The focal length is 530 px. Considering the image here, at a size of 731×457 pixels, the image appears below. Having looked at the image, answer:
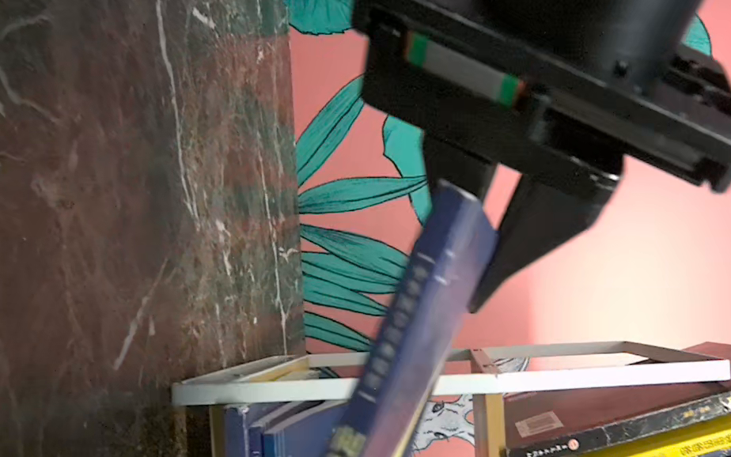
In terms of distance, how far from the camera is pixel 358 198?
70.1 cm

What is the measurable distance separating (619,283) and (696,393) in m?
0.370

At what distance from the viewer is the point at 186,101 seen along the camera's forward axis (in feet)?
1.378

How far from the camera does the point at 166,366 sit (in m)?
0.353

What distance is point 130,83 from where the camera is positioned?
0.352 meters

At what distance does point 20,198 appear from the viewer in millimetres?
256

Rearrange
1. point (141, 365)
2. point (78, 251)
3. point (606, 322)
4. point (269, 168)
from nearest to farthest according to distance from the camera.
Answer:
point (78, 251) < point (141, 365) < point (269, 168) < point (606, 322)

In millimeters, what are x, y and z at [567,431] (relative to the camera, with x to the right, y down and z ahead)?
(129, 122, 312)

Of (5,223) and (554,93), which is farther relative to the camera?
(5,223)

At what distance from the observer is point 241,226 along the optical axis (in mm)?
504

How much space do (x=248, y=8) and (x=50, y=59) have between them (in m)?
0.313

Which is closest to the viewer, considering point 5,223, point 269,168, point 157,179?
point 5,223

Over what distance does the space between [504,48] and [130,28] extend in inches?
11.63

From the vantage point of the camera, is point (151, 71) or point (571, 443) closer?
point (571, 443)

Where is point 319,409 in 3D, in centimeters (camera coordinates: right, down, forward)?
(-3.2, 12.9, 40.0)

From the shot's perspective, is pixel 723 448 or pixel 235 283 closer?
pixel 723 448

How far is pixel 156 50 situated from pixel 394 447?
0.328 m

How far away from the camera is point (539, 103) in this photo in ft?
0.407

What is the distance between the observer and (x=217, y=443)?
1.118ft

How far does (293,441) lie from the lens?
35.0 cm

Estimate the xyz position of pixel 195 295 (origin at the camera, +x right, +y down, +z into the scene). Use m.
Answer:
(-0.114, 0.047, 0.400)

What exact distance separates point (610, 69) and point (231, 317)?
390 millimetres
